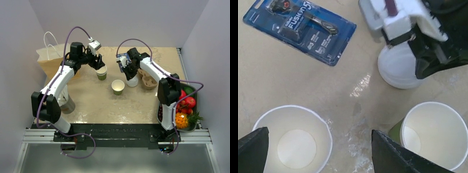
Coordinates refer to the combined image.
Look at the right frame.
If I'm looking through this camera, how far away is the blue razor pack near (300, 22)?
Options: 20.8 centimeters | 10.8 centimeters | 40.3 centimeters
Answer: 40.3 centimeters
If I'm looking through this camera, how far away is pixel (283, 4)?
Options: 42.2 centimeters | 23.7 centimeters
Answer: 42.2 centimeters
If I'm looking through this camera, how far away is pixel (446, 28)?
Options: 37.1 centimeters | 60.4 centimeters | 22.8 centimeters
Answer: 22.8 centimeters
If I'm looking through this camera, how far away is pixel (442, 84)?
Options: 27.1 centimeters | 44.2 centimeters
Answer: 44.2 centimeters
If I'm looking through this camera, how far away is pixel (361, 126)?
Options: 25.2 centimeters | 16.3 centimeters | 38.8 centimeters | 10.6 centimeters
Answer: 38.8 centimeters
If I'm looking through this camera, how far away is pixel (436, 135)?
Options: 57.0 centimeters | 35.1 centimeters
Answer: 35.1 centimeters
